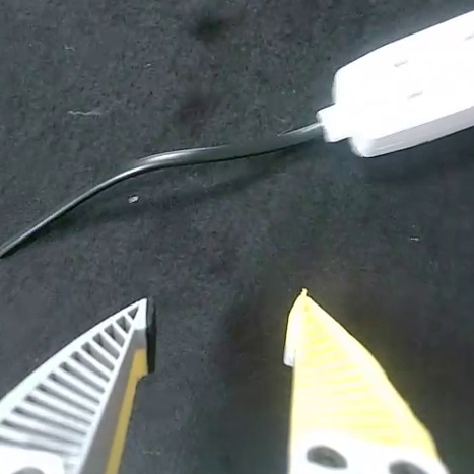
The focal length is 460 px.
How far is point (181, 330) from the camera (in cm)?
16.0
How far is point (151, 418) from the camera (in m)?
0.155
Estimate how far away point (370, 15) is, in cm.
17.4
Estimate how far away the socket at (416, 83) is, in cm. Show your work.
Actual size ≈ 3.4 cm
Edges: (401, 38), (436, 139)
Size in the image = √((436 − 401)² + (139 − 38)²) = 107 px
Distance from the camera = focal length × actual size / size in the image = 460 × 3.4 / 107 = 14.6 cm
